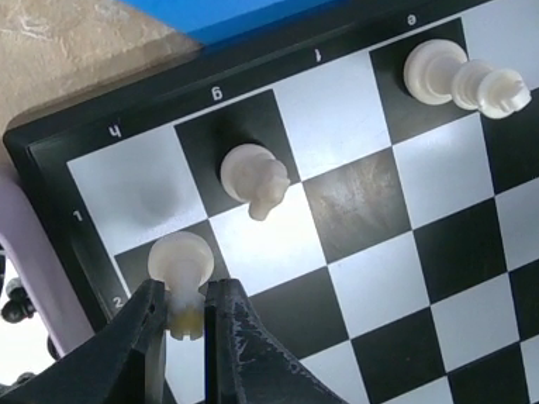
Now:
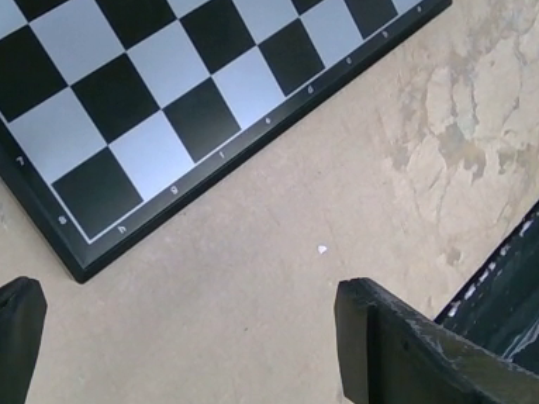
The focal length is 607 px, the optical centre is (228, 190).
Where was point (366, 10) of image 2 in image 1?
out of view
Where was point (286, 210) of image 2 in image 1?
out of view
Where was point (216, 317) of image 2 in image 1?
out of view
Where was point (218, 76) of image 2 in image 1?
out of view
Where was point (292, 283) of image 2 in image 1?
out of view
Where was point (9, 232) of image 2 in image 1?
out of view
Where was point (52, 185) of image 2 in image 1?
out of view
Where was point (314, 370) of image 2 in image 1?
out of view
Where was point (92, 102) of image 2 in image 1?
out of view
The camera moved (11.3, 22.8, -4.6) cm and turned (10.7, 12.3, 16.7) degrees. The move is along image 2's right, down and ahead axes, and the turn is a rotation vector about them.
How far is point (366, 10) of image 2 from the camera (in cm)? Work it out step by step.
Match in image 1: out of view, so can't triangulate
Depth ≈ 34.5 cm
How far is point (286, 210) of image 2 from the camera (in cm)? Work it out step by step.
Match in image 1: out of view, so can't triangulate
Depth ≈ 34.5 cm
